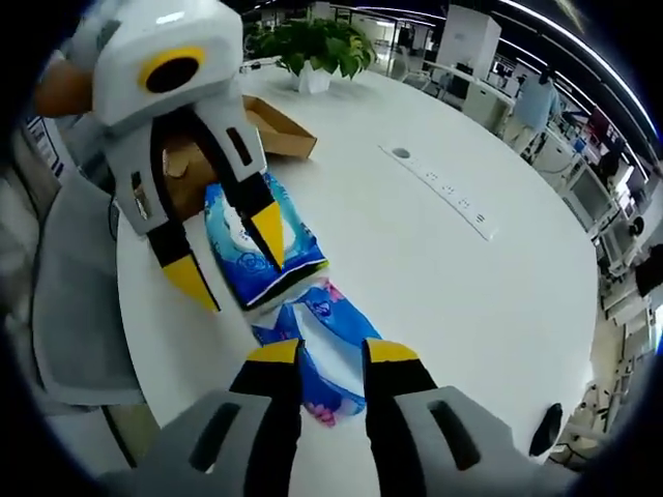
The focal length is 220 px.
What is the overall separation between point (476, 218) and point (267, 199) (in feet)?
1.204

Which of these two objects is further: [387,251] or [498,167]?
[498,167]

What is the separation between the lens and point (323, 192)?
34.1cm

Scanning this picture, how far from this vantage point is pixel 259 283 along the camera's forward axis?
0.205m

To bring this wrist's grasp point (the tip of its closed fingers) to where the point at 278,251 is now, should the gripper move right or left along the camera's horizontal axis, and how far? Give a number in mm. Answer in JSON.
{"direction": "left", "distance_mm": 47}

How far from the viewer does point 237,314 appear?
9.02 inches

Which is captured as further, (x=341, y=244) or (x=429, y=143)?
(x=429, y=143)

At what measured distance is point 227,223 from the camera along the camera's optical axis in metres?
0.241

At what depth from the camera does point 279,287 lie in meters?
0.247

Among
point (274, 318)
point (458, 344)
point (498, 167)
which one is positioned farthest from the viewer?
point (498, 167)

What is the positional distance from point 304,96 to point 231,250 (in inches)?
24.08

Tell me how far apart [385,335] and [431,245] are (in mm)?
150

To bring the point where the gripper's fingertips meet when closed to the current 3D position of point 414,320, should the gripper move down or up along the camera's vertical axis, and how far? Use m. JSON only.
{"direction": "down", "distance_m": 0.036}

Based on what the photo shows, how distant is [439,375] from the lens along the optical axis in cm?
20.0

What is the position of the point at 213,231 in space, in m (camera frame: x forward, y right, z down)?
(0.238, -0.144, -0.016)

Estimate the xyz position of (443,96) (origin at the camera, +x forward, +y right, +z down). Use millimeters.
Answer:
(3043, 2108, -2804)

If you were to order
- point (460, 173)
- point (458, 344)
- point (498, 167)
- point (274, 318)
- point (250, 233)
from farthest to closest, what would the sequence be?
point (498, 167)
point (460, 173)
point (458, 344)
point (274, 318)
point (250, 233)

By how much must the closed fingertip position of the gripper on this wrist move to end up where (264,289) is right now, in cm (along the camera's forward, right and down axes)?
(7.5, -7.7, -1.2)

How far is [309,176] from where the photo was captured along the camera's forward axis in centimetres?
36.0

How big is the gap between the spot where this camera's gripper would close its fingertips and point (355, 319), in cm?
6.0

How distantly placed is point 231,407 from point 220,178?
118 millimetres

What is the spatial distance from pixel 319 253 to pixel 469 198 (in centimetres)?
33.1

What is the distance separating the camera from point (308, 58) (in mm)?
474

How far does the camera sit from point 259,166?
11.8 centimetres

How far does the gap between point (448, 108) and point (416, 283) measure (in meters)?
0.826

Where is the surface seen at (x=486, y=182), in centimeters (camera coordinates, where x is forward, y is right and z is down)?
(40.6, 36.1, -14.5)
